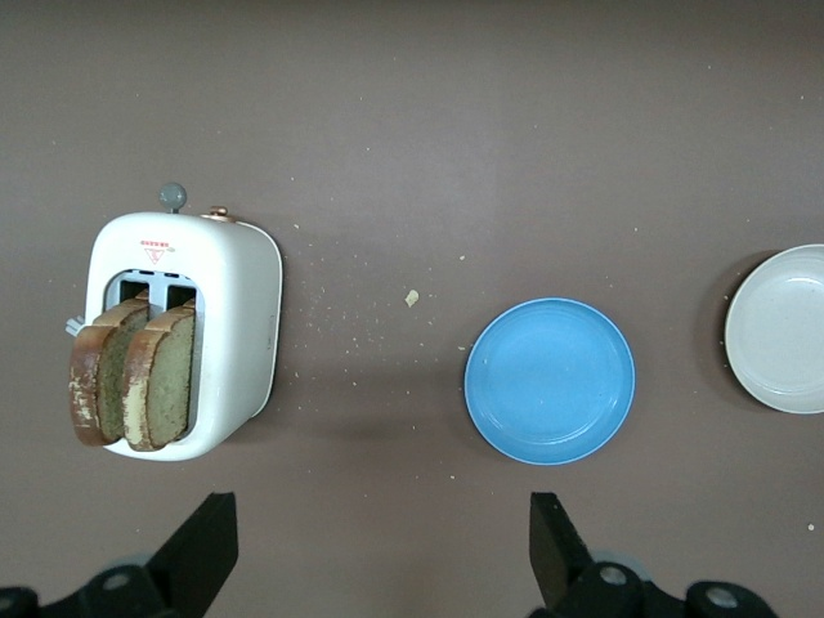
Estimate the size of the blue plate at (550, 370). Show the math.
Physical size ≈ 19.7 cm
Edges: (465, 381), (634, 381)
Size in pixels = 634 − 465 = 169 px
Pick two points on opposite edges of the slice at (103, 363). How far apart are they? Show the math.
Physical size ≈ 11.0 cm
Edges: (86, 444), (116, 306)
Size in pixels = √((116 − 86)² + (444 − 306)²) = 141 px
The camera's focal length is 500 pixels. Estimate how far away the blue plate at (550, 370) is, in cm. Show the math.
Depth = focal length × physical size / size in pixels = 500 × 19.7 / 169 = 58.3 cm
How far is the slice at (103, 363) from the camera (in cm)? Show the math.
Depth = focal length × physical size / size in pixels = 500 × 11.0 / 141 = 39.0 cm
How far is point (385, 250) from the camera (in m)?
0.586
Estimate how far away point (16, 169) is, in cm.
57.6
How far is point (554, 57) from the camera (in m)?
0.562
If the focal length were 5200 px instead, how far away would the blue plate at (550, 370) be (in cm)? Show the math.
Depth = focal length × physical size / size in pixels = 5200 × 19.7 / 169 = 606.2 cm
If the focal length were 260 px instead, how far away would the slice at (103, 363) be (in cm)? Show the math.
Depth = focal length × physical size / size in pixels = 260 × 11.0 / 141 = 20.3 cm
